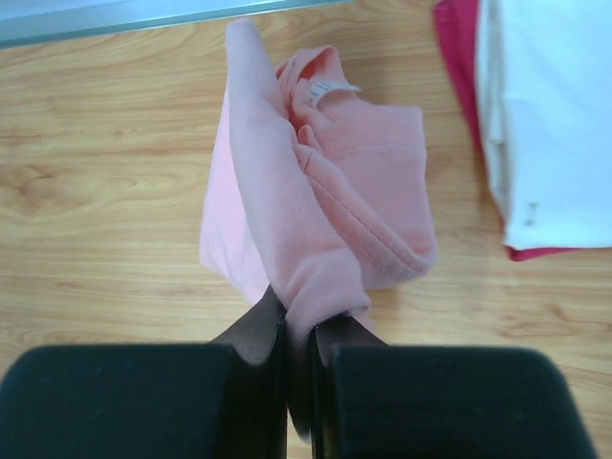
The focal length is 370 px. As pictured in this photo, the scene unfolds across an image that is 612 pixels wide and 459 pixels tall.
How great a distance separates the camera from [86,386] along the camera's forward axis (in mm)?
31

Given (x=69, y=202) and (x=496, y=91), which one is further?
(x=69, y=202)

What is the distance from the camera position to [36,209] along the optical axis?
0.41 metres

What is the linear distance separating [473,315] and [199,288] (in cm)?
25.9

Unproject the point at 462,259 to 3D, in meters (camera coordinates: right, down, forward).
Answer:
(0.137, 0.027, 0.316)

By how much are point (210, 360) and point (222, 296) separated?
0.35m

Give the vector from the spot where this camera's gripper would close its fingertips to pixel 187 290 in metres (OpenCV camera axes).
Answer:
(-0.115, 0.043, 0.229)

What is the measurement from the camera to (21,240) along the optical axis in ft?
1.38

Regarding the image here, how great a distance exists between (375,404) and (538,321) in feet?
1.13

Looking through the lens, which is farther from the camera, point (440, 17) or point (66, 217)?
point (66, 217)

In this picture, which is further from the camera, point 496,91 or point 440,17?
point 440,17

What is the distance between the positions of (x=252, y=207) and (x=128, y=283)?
1.071 feet

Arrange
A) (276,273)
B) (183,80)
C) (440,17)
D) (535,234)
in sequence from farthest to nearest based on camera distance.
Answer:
(183,80) → (440,17) → (535,234) → (276,273)

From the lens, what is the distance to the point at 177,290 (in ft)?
1.25

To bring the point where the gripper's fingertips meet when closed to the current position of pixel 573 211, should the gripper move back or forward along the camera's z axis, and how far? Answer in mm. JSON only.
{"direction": "forward", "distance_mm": 95}

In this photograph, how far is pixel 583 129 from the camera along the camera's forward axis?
0.794 feet

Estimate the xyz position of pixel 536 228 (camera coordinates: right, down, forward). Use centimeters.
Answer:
(15.6, 0.0, 24.3)

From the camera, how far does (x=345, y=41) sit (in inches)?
12.45

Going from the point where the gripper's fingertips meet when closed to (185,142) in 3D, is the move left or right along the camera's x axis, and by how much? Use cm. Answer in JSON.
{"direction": "left", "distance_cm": 11.2}

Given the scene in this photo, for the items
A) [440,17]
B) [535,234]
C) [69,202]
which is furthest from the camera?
[69,202]

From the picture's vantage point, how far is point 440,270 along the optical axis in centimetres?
32.0

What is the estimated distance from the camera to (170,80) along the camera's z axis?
1.166ft

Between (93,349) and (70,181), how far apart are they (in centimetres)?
43.3

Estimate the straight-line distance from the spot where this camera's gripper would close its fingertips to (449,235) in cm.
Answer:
21.0

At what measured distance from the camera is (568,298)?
301 mm

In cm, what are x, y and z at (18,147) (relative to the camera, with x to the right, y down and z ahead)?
(-31.3, -8.9, 40.5)

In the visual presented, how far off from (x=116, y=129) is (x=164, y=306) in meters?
0.19
